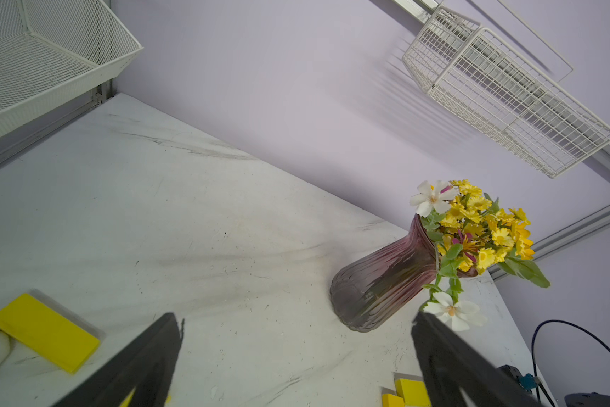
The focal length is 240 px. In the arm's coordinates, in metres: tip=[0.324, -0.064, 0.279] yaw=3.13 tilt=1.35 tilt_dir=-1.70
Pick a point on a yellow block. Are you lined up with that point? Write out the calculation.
Yellow block: at (26, 319)
Spot straight below the gripper: below the picture
Error right in the picture ~ -0.179 m
Error up in the picture ~ 0.063 m
Picture right, in the arm's axes = (cos(yaw), sin(yaw)) = (cos(3.13), sin(3.13)) = (-1.000, 0.012)
Picture up, in the arm's axes = (-sin(yaw), cos(yaw)) = (-0.012, -1.000)
Move = error right * picture right + error up * picture up = -0.179 * (-1.000, 0.012) + 0.063 * (-0.012, -1.000) = (0.178, -0.065) m
Goal = tip + move = (0.324, -0.064) + (0.178, -0.065) = (0.502, -0.129) m
Length of the move = sqrt(0.178**2 + (-0.065)**2) = 0.189 m
Lined up (within 0.02 m)? 0.189 >= 0.02, so no
